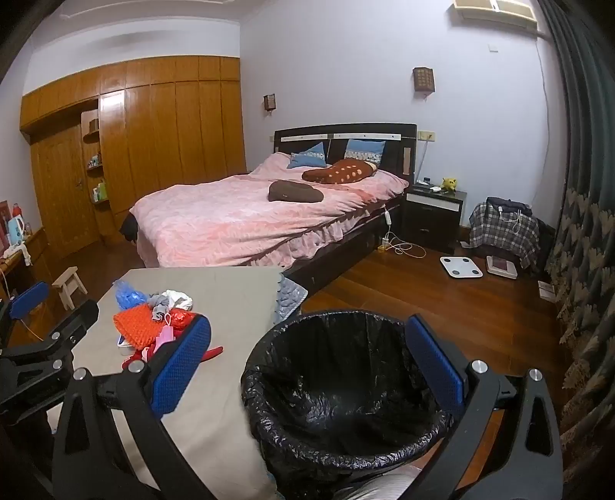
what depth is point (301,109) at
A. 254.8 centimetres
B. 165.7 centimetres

A

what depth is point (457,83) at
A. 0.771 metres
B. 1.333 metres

B

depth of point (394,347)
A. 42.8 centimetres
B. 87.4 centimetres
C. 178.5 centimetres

A

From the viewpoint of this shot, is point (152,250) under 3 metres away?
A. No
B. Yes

B

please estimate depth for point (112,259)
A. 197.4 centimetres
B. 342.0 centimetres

A

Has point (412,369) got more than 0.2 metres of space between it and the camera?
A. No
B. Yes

B

